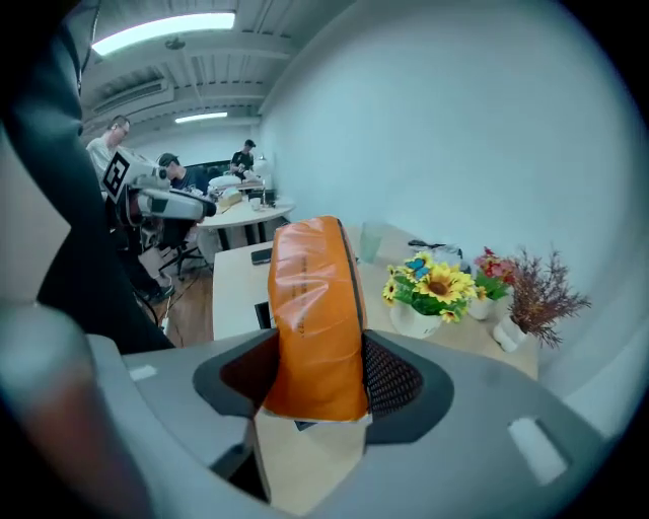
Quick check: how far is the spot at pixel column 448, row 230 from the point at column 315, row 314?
Around 89.1 cm, point to point.
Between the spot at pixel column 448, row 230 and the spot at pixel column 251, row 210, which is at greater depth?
I think the spot at pixel column 251, row 210.
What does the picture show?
A gripper holds an orange package over a pale table with potted flowers, while people work at another table in the background.
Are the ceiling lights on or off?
The ceiling lights are on.
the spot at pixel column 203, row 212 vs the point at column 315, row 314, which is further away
The spot at pixel column 203, row 212 is farther.
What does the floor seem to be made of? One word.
Wood
